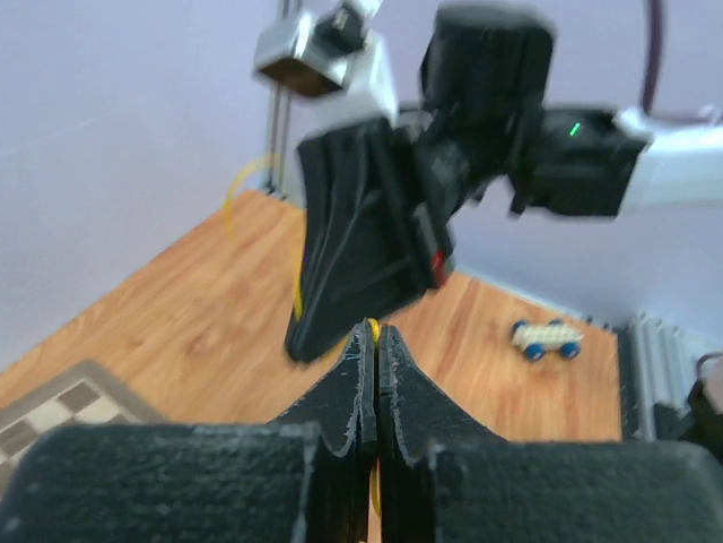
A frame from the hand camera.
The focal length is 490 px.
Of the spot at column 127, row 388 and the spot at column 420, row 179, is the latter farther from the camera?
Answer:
No
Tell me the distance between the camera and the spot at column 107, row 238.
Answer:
62.1 centimeters
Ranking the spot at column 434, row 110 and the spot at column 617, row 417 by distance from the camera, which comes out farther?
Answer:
The spot at column 617, row 417
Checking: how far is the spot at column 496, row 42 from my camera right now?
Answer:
26.6 centimeters
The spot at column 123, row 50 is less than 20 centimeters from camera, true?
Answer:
No
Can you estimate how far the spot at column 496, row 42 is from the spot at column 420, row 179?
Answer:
9.0 centimeters
